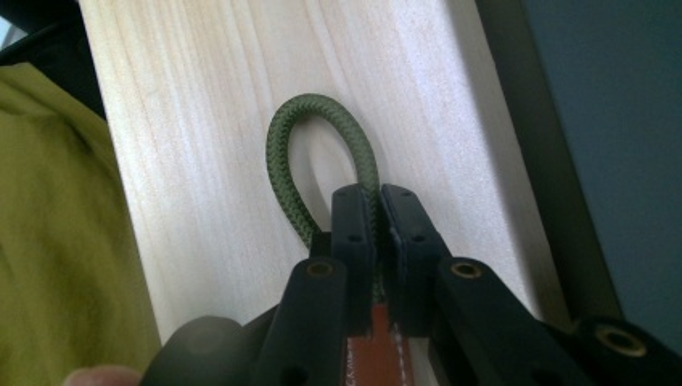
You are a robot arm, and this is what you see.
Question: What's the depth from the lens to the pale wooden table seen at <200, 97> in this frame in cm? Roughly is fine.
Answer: About 12 centimetres.

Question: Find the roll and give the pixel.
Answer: Not in this picture.

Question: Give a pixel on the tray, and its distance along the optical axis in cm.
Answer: Not found.

